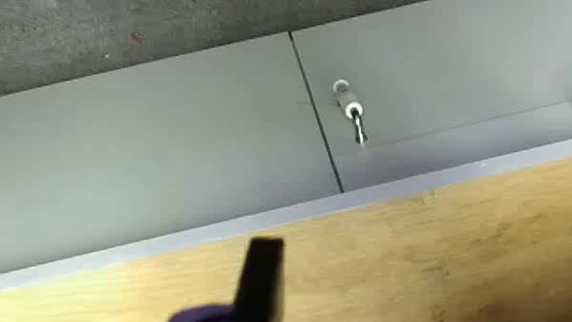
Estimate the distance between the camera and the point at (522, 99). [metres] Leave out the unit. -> 0.70
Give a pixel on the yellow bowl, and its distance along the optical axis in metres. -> Yellow bowl not found
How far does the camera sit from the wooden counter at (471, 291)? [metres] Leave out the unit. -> 0.58
